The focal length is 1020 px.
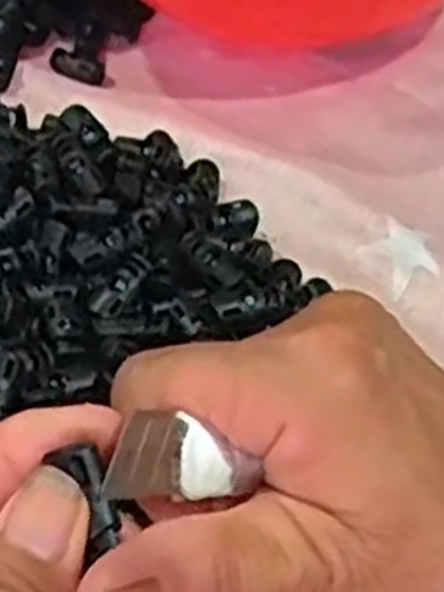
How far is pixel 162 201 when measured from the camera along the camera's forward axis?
1.302 ft

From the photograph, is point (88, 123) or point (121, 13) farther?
point (121, 13)

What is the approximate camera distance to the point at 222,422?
22.1 centimetres

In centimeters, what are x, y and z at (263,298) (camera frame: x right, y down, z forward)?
(1.5, 0.1, 37.1)

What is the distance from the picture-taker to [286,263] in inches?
15.59

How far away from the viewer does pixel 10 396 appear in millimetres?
323

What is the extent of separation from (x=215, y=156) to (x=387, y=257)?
0.291ft

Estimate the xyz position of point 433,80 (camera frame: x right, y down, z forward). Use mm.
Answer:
(101, -102, 506)

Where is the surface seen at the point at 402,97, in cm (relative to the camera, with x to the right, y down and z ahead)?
(8.4, -9.1, 49.0)

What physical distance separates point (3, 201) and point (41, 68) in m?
0.144

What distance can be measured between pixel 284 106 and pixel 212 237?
115 mm

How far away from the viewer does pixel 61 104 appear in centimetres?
47.4

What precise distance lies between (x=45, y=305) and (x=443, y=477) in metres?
0.181

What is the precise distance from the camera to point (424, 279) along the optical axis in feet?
1.310

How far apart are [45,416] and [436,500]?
0.086 metres

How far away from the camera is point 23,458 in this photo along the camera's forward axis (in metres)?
0.208

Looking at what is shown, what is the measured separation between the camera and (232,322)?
363 mm

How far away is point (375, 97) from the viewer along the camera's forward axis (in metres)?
0.488

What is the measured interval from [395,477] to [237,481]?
0.117ft
